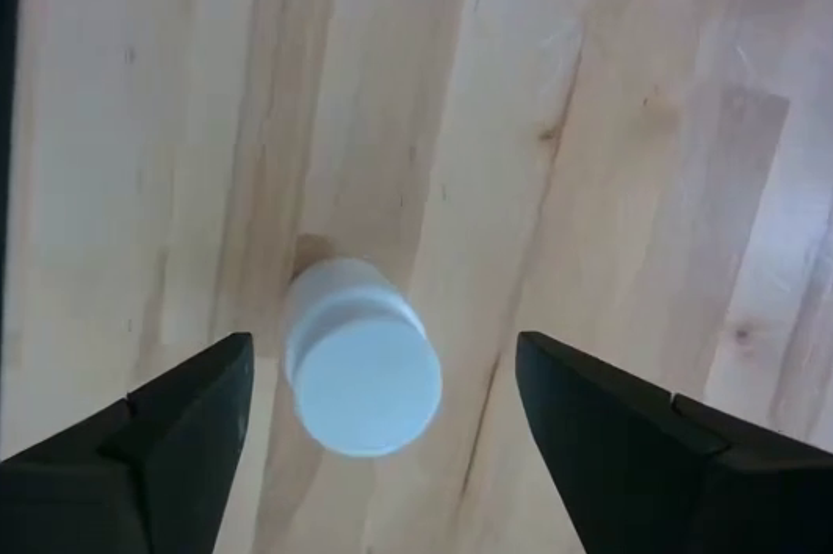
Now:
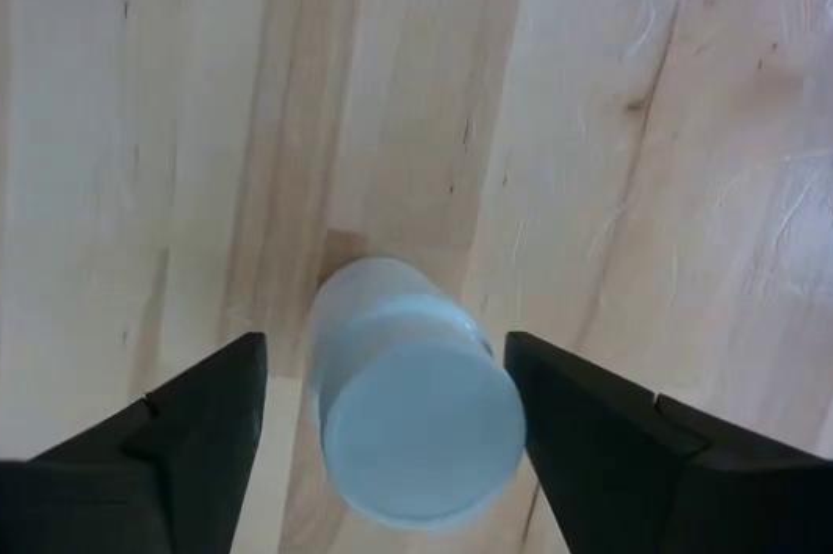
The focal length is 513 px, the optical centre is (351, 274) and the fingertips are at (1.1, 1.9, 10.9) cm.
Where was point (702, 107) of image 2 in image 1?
[601, 136]
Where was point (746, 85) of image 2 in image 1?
[636, 119]
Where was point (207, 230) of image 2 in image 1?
[200, 235]
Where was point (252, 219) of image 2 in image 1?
[238, 226]
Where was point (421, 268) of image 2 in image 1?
[377, 265]
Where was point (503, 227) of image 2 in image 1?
[443, 233]
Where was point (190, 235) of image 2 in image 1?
[186, 239]
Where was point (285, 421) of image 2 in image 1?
[265, 394]
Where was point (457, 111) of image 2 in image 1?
[406, 134]
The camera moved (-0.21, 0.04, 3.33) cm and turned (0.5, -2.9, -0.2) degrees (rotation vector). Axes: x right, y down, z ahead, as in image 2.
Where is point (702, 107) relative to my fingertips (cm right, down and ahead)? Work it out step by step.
Same point in image 1: (601, 136)
Lens distortion: small
Without the rotation = (601, 136) rotated by (-0.5, 2.9, 0.2) degrees = (634, 138)
Shift in x = 634 − 702 = -68 px
Pixels from centre = 634 − 351 = 283 px
Depth = (focal length × move right − pixels from centre × move ahead) / shift = (513 × (-0.21) − 283 × 3.33) / (-68) = (-107.73 − 942.39) / (-68) = -1050.12 / (-68) = 15.4 cm
Right of the camera ≈ 10.7 cm
Down from the camera ≈ -5.1 cm
From the fingertips = (right, down, depth) − fingertips = (10.7, -5.1, 15.4) − (1.1, 1.9, 10.9) = (9.6, -7.0, 4.5) cm
Between the fingers? no
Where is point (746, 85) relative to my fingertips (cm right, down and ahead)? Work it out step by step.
Same point in image 1: (636, 119)
Lens distortion: small
Without the rotation = (636, 119) rotated by (-0.5, 2.9, 0.2) degrees = (671, 120)
Shift in x = 671 − 746 = -75 px
Pixels from centre = 671 − 351 = 320 px
Depth = (focal length × move right − pixels from centre × move ahead) / shift = (513 × (-0.21) − 320 × 3.33) / (-75) = (-107.73 − 1065.6) / (-75) = -1173.33 / (-75) = 15.6 cm
Right of the camera ≈ 12.2 cm
Down from the camera ≈ -5.9 cm
From the fingertips = (right, down, depth) − fingertips = (12.2, -5.9, 15.6) − (1.1, 1.9, 10.9) = (11.1, -7.8, 4.7) cm
Between the fingers? no
